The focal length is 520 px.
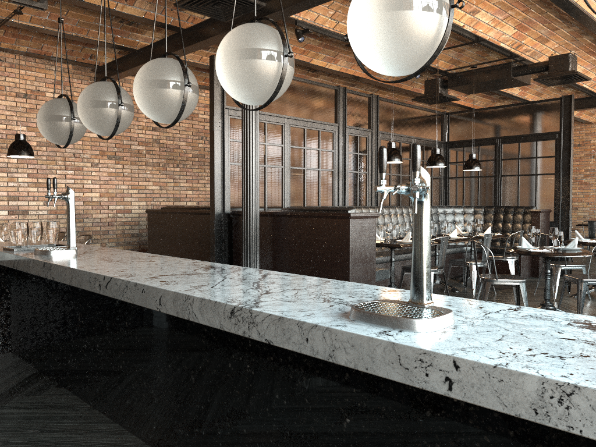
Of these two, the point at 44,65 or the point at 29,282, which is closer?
the point at 29,282

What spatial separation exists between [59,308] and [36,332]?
540 mm

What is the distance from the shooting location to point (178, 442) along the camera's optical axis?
2458 mm

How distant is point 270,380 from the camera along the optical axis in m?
1.97

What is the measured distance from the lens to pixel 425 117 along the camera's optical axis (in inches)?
389

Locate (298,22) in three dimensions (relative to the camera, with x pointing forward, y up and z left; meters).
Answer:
(6.38, 2.48, -0.01)

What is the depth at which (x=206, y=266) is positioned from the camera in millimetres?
2867

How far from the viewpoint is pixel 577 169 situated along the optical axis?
48.3 ft

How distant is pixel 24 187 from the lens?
8.05 meters

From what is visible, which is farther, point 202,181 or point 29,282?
point 202,181

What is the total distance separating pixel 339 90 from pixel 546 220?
422 cm

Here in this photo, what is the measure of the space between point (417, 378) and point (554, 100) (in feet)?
29.7

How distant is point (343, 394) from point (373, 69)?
1083 millimetres

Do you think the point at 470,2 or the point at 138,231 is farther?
the point at 138,231

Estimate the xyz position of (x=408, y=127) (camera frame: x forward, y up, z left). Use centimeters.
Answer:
(949, 176, -203)

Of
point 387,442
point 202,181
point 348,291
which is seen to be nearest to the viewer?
point 387,442

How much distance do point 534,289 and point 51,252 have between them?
6555 mm

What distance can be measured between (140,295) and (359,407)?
1115 mm

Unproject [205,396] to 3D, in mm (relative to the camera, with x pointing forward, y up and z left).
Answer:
(2285, -767, 408)

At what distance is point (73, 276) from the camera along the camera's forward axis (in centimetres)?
281

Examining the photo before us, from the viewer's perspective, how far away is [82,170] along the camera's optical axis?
8.66 metres

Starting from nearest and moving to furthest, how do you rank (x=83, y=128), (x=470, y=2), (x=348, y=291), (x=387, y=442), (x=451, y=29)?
(x=387, y=442) → (x=348, y=291) → (x=83, y=128) → (x=470, y=2) → (x=451, y=29)

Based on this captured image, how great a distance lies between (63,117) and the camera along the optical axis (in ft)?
11.9
